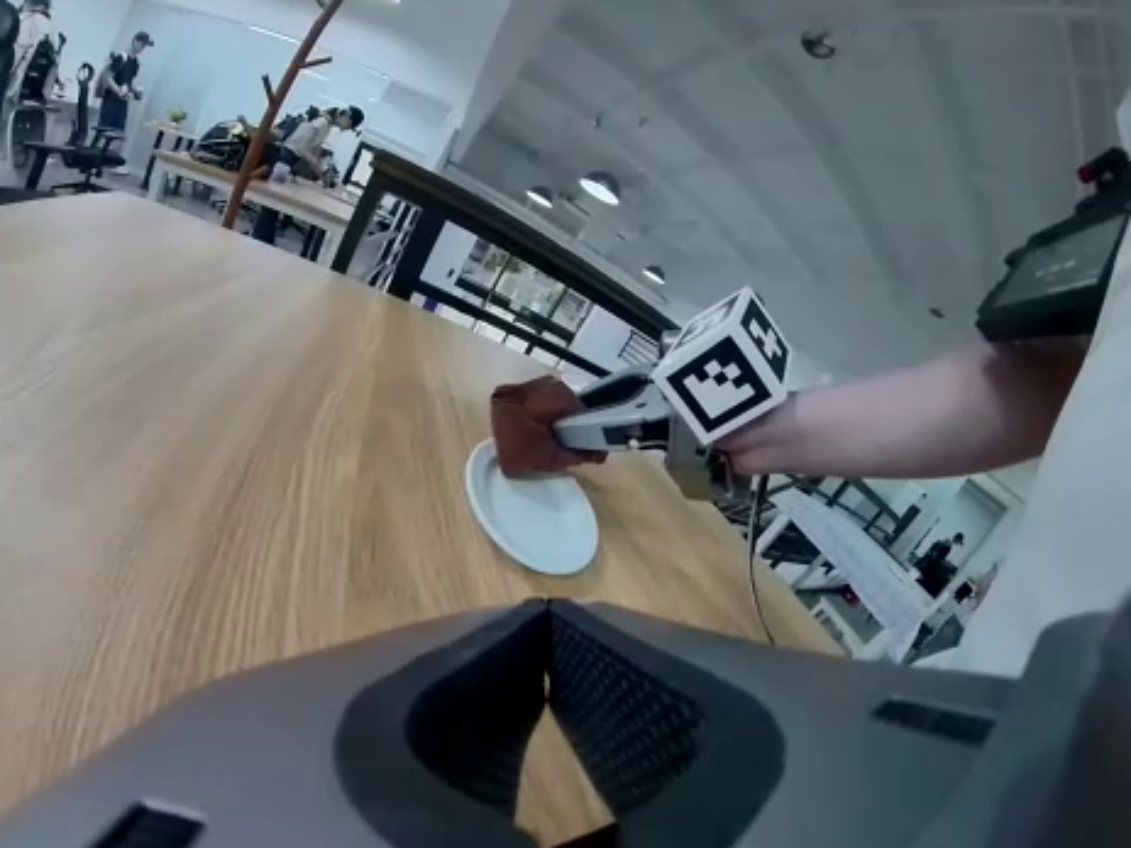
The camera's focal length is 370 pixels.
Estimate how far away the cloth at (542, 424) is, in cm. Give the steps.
Physical span ≈ 8.8 cm
Edges: (532, 380), (554, 472)
Span in the image = √((554 - 532)² + (472 - 380)²) = 95 px
Distance = focal length × physical span / span in the image = 370 × 8.8 / 95 = 34.3 cm
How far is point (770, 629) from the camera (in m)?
0.337
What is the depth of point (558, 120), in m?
4.011
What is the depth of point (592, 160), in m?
4.526
